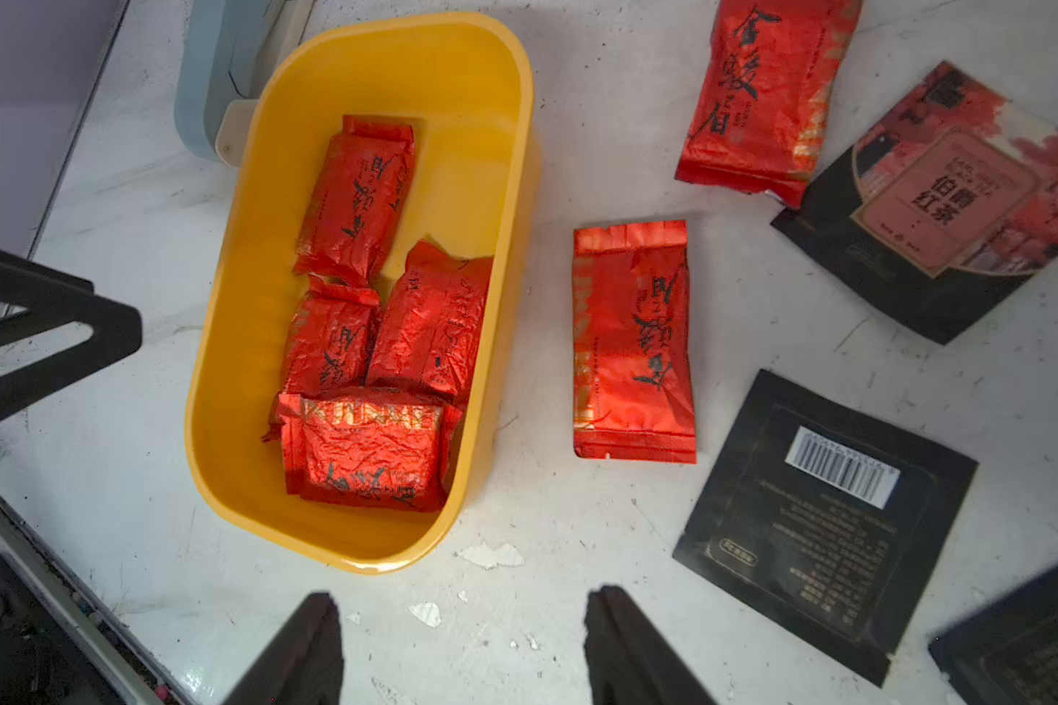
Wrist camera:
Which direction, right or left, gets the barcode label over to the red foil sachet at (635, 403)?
left

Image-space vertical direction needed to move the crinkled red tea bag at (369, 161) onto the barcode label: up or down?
down

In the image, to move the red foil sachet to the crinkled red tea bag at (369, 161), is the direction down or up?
up

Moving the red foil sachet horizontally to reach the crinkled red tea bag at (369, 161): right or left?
left

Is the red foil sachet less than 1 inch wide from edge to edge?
no

